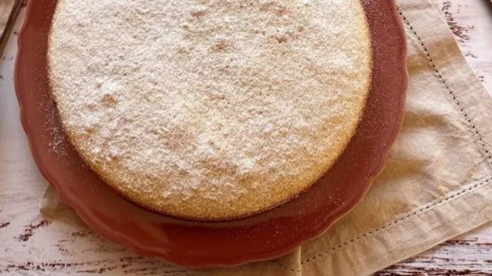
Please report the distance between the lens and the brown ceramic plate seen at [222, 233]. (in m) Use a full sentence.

Along the camera's viewing axis, the brown ceramic plate seen at [222, 233] is 0.704 m out.

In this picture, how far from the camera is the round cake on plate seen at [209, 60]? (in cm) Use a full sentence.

The z-distance from the camera to the round cake on plate seen at [209, 60] is 69.3 cm.

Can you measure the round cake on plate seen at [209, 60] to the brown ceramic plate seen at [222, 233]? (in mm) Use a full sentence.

The vector from the round cake on plate seen at [209, 60] to the brown ceramic plate seen at [222, 233] has a length of 139 mm.

